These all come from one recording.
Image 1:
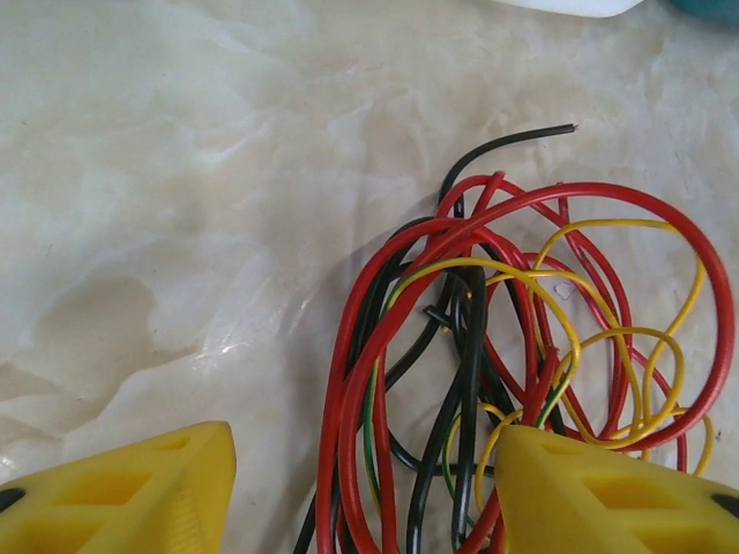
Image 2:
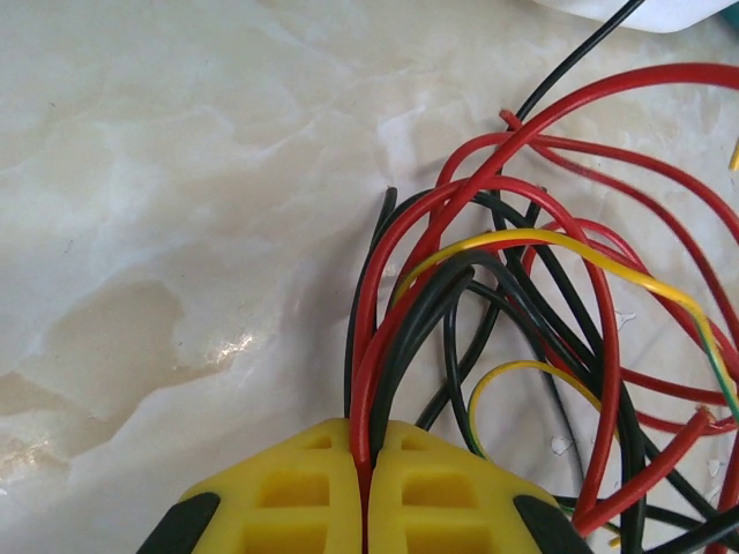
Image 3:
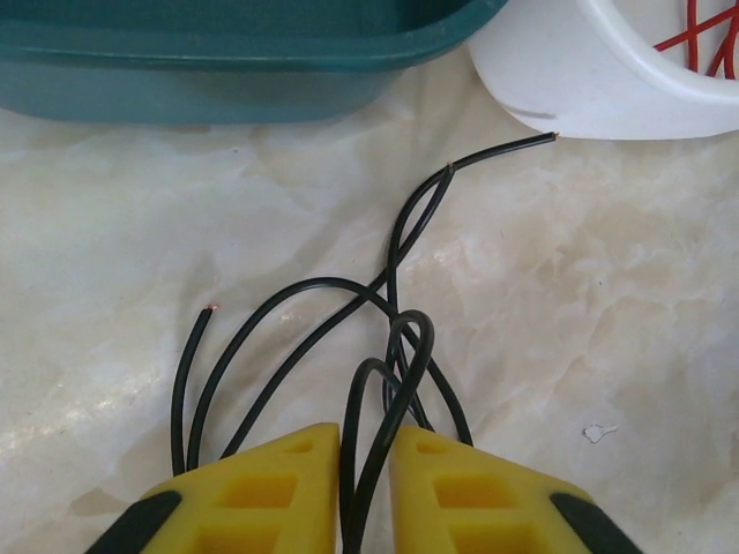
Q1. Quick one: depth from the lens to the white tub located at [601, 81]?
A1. Roughly 4.9 inches.

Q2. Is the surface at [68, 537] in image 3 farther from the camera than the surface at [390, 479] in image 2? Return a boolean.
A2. True

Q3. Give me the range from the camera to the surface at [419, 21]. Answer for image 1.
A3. Roughly 6.5 inches.

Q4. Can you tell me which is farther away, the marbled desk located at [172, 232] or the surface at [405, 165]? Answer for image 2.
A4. The surface at [405, 165].

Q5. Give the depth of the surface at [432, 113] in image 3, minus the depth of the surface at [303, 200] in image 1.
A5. 1.3 inches.

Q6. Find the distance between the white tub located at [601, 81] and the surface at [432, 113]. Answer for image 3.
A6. Roughly 2.3 inches.

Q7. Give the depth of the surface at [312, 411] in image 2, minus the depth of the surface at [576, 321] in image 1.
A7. -2.7 inches.

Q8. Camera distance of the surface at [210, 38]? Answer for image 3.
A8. Roughly 3.2 inches.

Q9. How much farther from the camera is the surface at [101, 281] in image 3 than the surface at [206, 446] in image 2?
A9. 1.4 inches.

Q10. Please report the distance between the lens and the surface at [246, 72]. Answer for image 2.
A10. Roughly 4.5 inches.

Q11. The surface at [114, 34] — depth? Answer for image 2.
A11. Roughly 4.0 inches.

